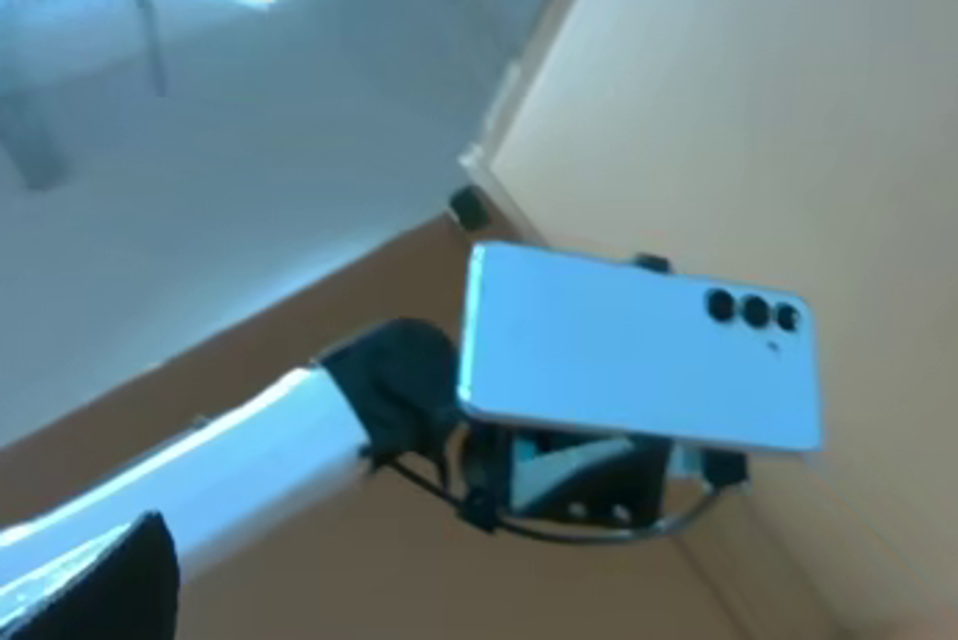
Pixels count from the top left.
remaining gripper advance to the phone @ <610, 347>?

Roughly 23.0 centimeters ahead of the tips.

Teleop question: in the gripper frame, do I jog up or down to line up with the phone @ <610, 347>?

You'd move down.

